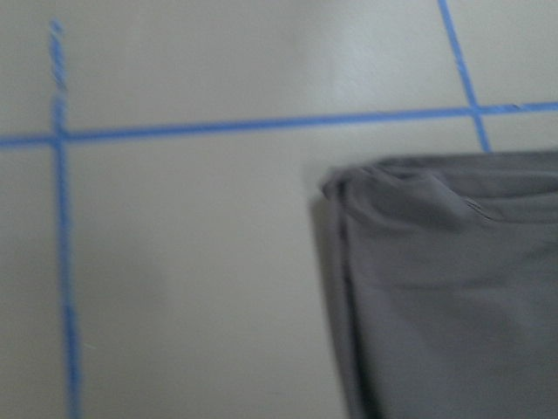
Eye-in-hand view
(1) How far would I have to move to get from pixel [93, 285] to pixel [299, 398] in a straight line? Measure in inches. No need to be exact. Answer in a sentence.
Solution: Pixel [299, 398] lies at a distance from pixel [93, 285] of about 7 inches.
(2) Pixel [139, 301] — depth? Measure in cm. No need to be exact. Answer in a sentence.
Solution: Pixel [139, 301] lies at roughly 33 centimetres from the camera.
